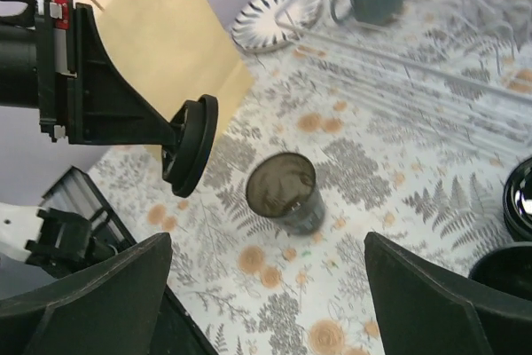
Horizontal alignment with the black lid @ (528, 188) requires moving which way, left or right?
Right
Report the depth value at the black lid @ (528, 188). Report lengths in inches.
~12.6 inches
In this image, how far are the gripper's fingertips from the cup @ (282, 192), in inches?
~11.7 inches
